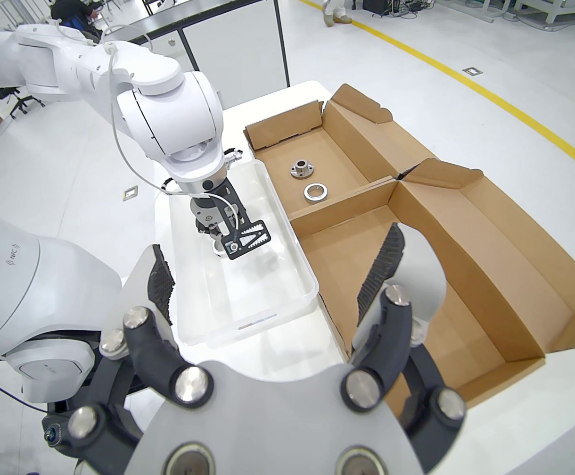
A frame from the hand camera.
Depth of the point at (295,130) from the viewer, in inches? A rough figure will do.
Looks like 24 in.
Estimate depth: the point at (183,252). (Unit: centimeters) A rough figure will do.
Close to 42 cm.
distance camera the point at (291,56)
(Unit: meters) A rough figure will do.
Somewhere near 2.47 m.
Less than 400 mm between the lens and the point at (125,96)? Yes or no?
Yes
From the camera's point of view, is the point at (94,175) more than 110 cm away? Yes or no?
Yes
